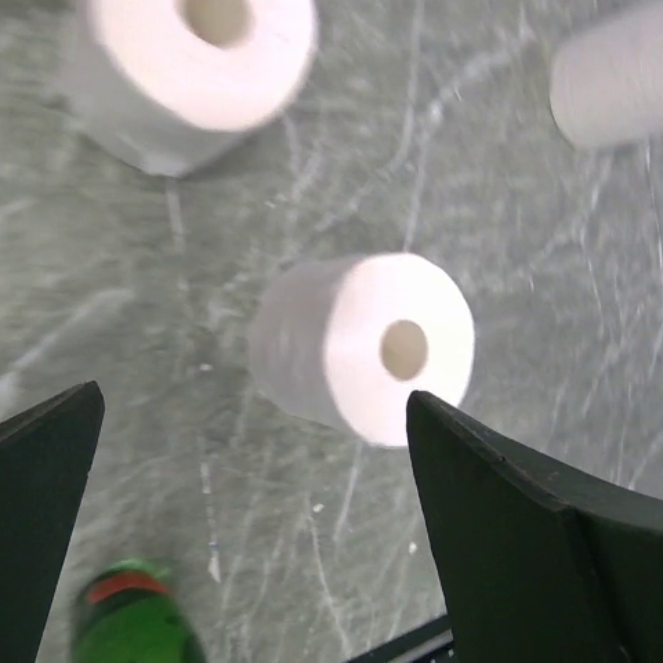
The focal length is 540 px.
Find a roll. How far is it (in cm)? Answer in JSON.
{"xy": [355, 332], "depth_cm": 29.3}
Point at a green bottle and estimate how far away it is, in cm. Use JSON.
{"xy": [129, 620], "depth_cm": 28.1}
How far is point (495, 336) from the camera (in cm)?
48.8
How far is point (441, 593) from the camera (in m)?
0.47
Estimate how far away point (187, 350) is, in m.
0.36
